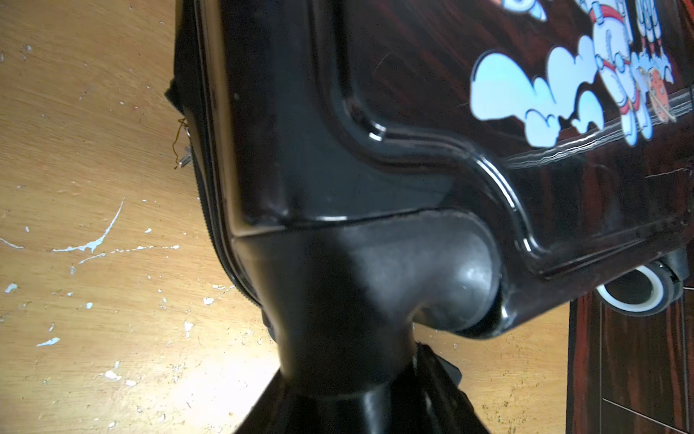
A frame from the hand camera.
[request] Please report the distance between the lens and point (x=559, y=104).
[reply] Point (x=559, y=104) sits about 10.7cm away.
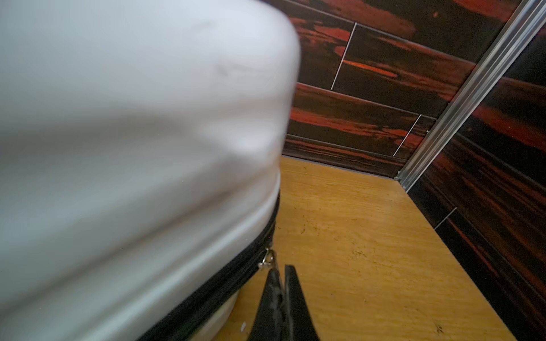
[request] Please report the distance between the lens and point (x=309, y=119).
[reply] Point (x=309, y=119) sits about 44.3cm away.
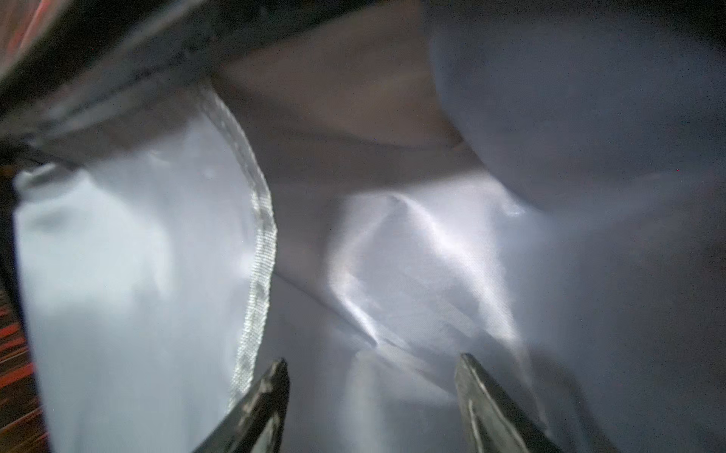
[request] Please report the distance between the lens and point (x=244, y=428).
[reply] Point (x=244, y=428) sits about 7.0cm away.
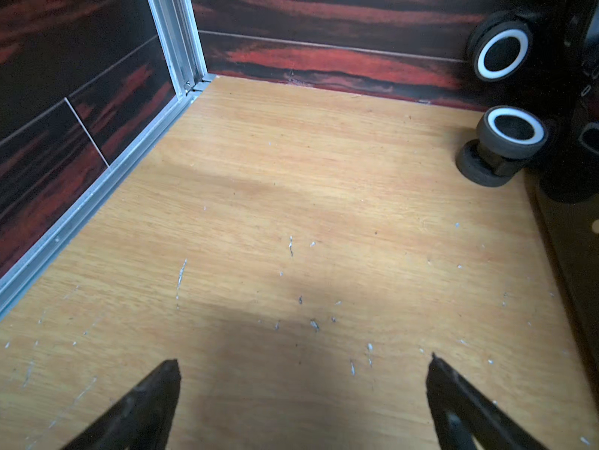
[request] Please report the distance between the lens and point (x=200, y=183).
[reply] Point (x=200, y=183) sits about 24.4cm away.
